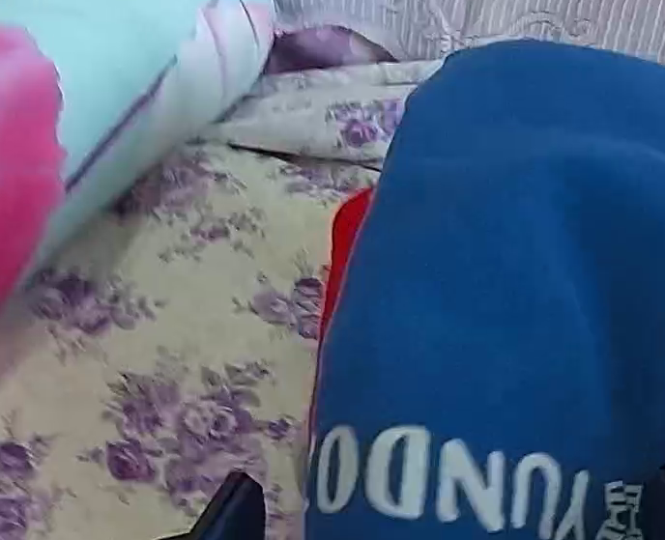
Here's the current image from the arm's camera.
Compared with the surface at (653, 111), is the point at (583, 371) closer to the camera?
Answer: yes
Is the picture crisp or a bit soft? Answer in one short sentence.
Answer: The picture is a bit soft, with blurry fine detail.
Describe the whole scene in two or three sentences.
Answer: A blue fabric item with white lettering lies on a pale cloth printed with purple flowers, with a bit of red showing along its edge. At the upper left is a mint-green and white bundle with something bright pink beside it. A dark pointed tip, probably part of the gripper, shows at the bottom edge.
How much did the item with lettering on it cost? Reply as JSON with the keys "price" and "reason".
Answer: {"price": null, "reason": "The photo does not show what the item cost."}
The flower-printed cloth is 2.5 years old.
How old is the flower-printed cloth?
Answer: 2.5 years old
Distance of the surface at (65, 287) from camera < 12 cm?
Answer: no
